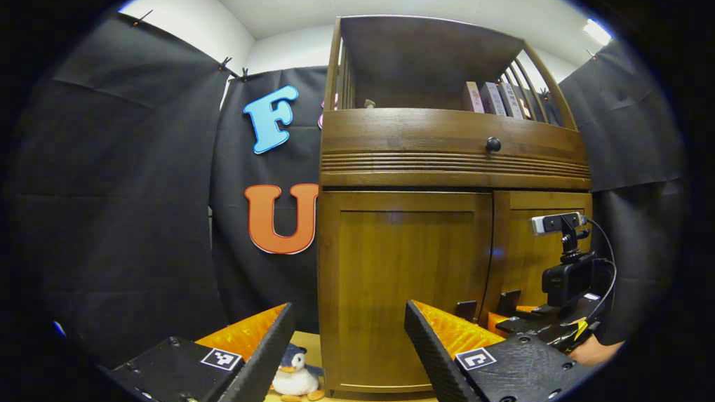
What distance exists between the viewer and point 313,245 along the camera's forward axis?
2.551 feet

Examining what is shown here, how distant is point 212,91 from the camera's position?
70.8 centimetres

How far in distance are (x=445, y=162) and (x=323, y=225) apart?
21.1cm

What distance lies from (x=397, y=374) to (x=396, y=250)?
29.9 cm

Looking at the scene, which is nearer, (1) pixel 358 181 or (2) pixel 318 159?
(1) pixel 358 181

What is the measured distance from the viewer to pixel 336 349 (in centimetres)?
31.9

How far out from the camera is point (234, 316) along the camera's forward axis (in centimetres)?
76.1

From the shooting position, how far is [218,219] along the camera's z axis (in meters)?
0.774

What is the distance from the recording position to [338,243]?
1.076 ft

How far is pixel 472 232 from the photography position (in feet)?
1.014

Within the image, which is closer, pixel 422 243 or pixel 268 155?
pixel 422 243

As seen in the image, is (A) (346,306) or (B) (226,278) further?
(B) (226,278)

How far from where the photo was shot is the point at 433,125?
1.033 feet

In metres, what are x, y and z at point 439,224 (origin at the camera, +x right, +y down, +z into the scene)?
(0.122, 0.040, 0.315)

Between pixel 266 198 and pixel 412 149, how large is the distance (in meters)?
0.650

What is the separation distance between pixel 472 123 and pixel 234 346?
0.405m

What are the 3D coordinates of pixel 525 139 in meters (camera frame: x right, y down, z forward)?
(0.294, -0.123, 0.298)

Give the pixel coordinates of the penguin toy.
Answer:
(295, 381)

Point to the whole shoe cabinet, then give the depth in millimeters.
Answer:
(452, 231), 313 millimeters
